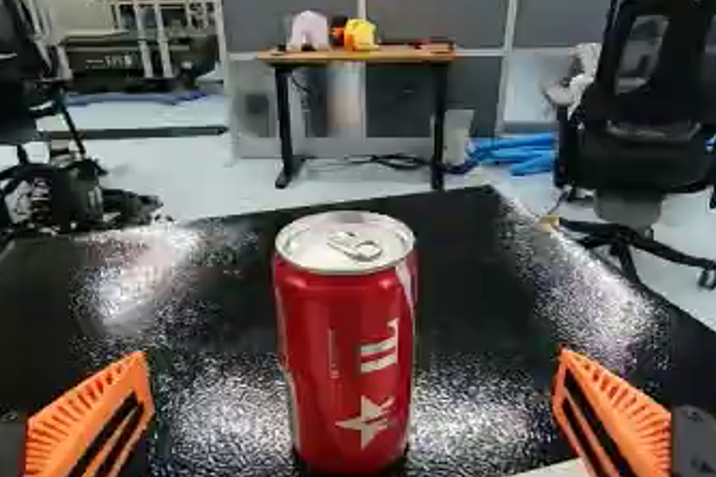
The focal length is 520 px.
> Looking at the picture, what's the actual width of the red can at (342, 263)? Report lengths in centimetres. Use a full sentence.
The width across the red can at (342, 263) works out to 5.3 centimetres.
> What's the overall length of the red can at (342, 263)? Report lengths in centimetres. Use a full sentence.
The longest visible dimension of the red can at (342, 263) is 11.1 centimetres.
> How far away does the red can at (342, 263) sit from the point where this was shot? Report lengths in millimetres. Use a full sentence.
Looking through the camera, the red can at (342, 263) is about 185 millimetres away.
